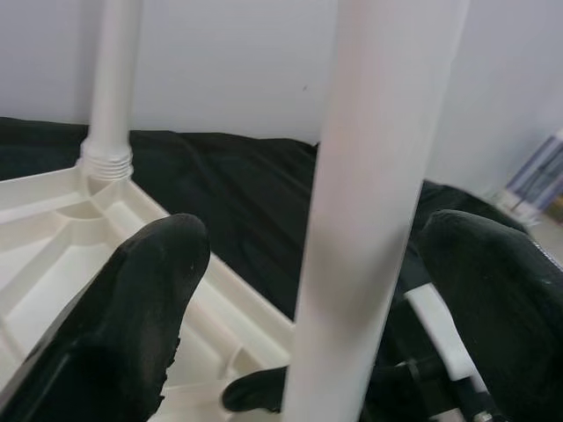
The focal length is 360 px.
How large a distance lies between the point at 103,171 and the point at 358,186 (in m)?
0.381

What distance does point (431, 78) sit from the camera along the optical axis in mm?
88

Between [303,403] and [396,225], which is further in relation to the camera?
[303,403]

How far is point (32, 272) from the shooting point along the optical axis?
0.895ft

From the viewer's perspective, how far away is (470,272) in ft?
0.255

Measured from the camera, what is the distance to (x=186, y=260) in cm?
8.4

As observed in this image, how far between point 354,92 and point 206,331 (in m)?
0.250

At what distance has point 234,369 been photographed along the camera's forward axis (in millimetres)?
278

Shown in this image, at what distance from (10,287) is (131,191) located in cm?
17.7

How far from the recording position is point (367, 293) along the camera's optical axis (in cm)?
10.3

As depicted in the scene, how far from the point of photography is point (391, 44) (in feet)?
0.273

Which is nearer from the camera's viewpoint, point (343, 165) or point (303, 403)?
point (343, 165)

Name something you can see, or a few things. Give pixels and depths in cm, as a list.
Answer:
- leg (378,220): 9.6 cm

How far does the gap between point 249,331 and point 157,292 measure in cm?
27.1

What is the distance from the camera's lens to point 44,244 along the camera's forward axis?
32.2 centimetres

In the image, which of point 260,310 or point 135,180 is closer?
point 260,310

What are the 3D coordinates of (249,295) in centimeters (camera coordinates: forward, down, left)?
(34.1, 8.1, 3.4)

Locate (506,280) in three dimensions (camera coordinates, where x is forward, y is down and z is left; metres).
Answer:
(0.066, 0.013, -0.041)
